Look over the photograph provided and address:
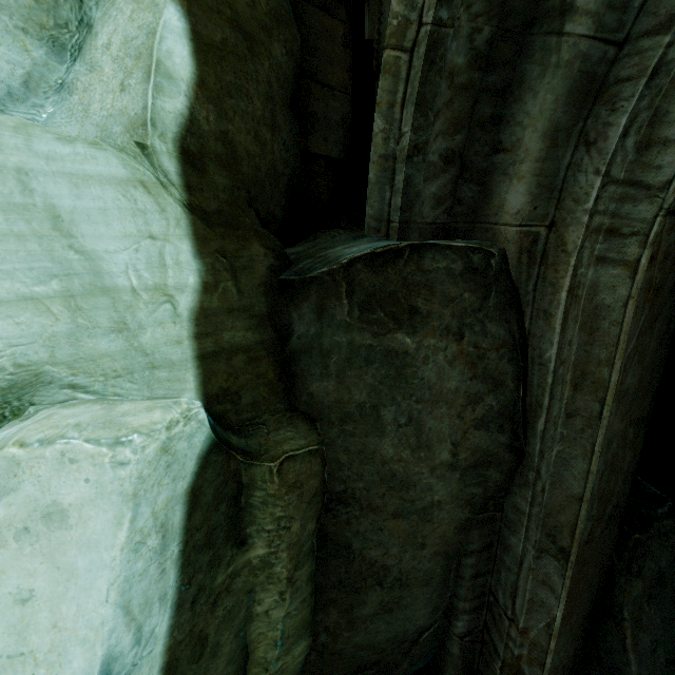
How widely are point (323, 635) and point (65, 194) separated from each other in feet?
8.38

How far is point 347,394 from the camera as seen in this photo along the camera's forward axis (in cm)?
154

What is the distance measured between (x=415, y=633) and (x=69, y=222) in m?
2.92

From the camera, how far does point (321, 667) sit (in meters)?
2.10

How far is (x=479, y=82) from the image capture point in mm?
1315

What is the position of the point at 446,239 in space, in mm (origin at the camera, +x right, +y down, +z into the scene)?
(518, -463, 1601)

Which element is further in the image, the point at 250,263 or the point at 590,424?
the point at 590,424

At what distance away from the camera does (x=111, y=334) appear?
1108mm

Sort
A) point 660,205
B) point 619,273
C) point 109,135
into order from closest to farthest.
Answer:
point 109,135 → point 660,205 → point 619,273

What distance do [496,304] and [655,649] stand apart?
2264 mm

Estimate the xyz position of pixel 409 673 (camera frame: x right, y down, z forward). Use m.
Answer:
(0.51, 2.36, 2.37)

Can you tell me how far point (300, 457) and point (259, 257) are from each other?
2.71 feet

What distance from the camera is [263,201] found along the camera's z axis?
5.15ft

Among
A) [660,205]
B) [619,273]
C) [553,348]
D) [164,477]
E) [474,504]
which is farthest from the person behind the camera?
[474,504]

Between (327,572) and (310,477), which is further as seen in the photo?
(327,572)

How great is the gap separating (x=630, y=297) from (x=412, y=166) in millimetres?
1080

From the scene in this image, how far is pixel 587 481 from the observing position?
158cm

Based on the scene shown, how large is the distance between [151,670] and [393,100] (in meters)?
2.29

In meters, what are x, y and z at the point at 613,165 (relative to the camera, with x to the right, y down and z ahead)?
(1.04, -0.65, 1.27)

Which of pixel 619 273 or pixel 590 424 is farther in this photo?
pixel 590 424

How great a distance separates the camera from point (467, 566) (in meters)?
2.01

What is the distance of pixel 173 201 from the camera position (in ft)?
3.97

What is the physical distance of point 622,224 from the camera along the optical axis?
52.5 inches
